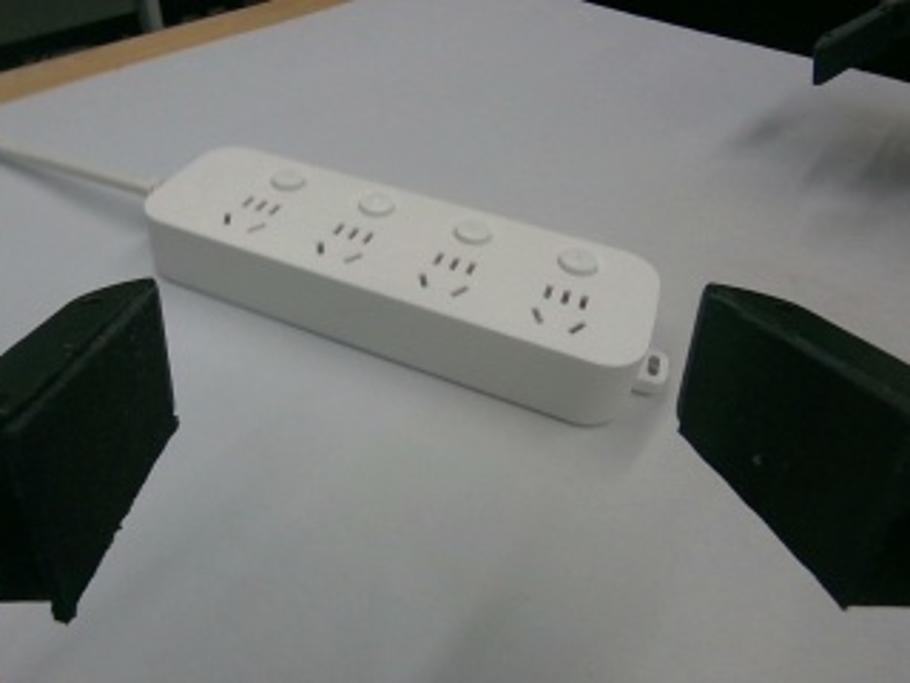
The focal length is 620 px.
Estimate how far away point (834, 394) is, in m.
0.072
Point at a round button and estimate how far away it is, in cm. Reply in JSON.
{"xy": [578, 263], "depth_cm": 23.5}
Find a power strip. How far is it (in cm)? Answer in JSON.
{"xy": [504, 305], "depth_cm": 21.8}
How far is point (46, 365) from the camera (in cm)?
7.4
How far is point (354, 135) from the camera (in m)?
0.374
